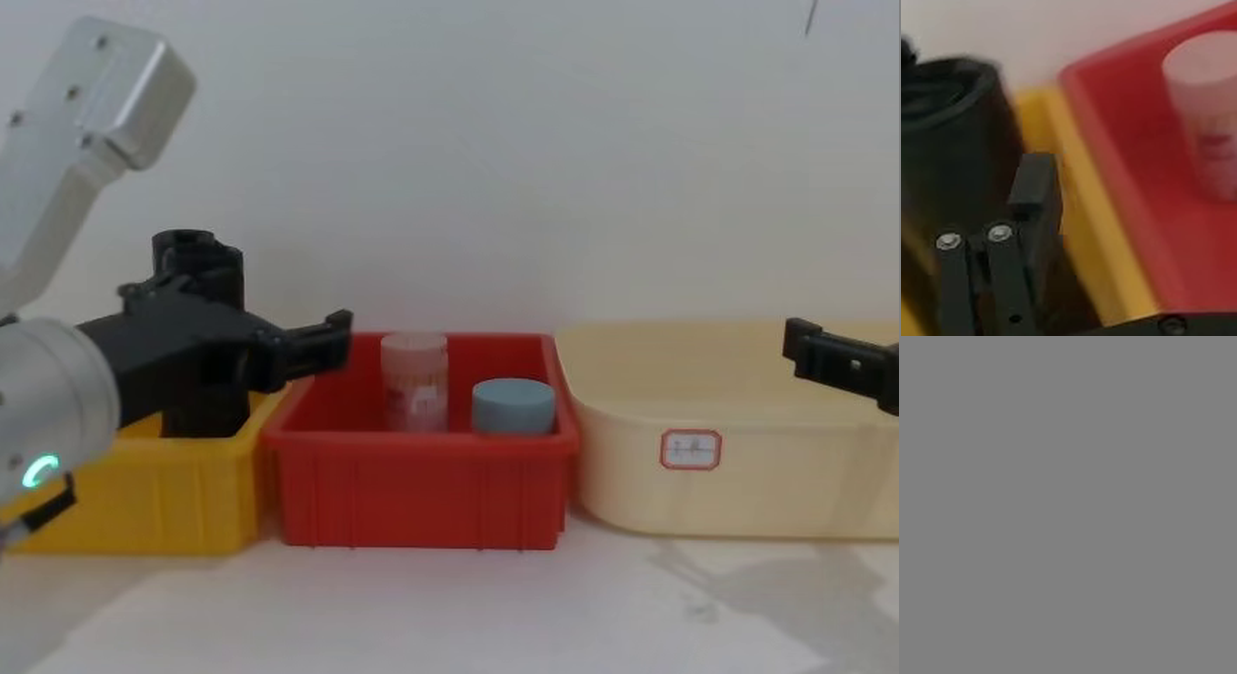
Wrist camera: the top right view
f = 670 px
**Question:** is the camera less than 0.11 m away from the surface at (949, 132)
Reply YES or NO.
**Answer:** NO.

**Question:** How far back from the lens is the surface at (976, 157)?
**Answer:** Around 0.202 m.

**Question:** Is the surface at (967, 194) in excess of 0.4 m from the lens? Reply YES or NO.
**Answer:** NO.

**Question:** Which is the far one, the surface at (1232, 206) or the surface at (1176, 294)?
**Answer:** The surface at (1232, 206).

